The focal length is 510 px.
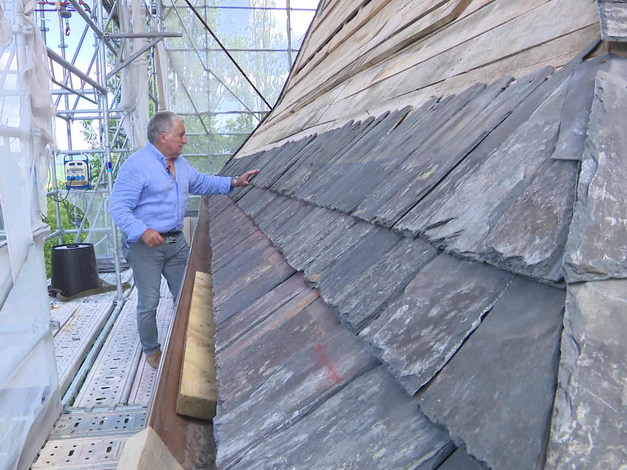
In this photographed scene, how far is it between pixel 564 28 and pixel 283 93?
5.97 meters

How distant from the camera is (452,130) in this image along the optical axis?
1199 mm

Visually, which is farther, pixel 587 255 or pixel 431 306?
pixel 431 306

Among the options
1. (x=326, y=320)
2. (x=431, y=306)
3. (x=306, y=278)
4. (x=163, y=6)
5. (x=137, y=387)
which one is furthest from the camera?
(x=163, y=6)

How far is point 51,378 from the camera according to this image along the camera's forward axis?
4364 millimetres

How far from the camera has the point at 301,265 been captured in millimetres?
1342

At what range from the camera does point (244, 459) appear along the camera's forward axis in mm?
782

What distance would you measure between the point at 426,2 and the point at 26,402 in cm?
384

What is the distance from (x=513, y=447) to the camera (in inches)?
18.6

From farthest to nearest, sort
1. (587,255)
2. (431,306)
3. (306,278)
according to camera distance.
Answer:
(306,278) > (431,306) > (587,255)

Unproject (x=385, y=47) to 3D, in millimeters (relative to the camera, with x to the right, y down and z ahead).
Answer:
(380, -982, 2647)

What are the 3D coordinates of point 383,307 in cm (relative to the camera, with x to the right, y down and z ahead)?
(12, 12, 86)

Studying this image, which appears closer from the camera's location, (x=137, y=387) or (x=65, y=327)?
(x=137, y=387)

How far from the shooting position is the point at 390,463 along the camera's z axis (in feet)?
2.01

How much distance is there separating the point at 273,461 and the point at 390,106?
59.0 inches

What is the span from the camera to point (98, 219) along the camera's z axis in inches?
509

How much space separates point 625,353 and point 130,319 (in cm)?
761

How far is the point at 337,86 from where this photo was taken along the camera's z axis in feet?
11.0

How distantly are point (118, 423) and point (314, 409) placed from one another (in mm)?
4041

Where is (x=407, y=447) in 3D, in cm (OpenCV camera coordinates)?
(12, 26, 62)

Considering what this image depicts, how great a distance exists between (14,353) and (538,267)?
13.2 ft

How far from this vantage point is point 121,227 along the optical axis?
3720mm
